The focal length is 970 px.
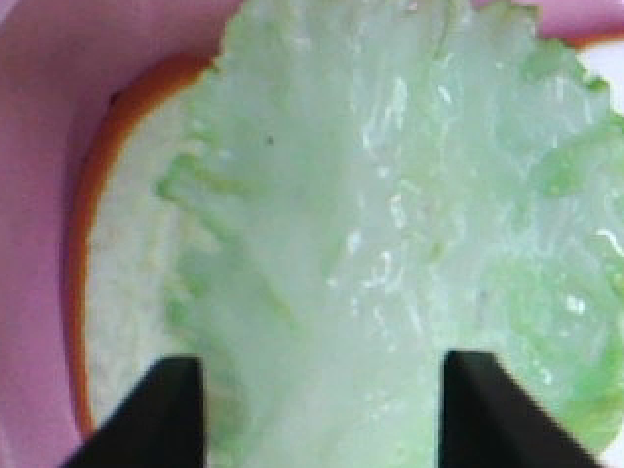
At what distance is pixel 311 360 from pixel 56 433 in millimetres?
50

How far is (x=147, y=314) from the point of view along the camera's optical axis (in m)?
0.17

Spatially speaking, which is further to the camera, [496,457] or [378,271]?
[378,271]

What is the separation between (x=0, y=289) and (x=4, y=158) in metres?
0.02

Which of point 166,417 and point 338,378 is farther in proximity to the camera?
point 338,378

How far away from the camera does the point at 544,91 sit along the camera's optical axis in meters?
0.18

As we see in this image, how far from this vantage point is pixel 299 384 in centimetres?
16.4

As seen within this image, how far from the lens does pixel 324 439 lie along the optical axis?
0.17m

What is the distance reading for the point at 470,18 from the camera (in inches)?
6.91

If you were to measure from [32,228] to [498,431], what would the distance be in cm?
9.9

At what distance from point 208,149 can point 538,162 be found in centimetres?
6.1

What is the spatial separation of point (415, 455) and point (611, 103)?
7.6 cm

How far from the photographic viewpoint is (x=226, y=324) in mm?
162

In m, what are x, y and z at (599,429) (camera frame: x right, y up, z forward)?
(0.056, -0.038, 0.194)

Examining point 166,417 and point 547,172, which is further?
point 547,172

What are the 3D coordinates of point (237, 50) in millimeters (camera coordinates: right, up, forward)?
(-13, 31, 163)

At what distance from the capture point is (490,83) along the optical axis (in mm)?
176

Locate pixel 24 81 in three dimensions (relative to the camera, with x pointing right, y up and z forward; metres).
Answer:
(-0.047, 0.025, 0.158)

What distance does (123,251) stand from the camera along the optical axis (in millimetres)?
161

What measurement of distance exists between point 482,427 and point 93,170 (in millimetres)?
93

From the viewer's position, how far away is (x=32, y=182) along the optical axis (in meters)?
0.17
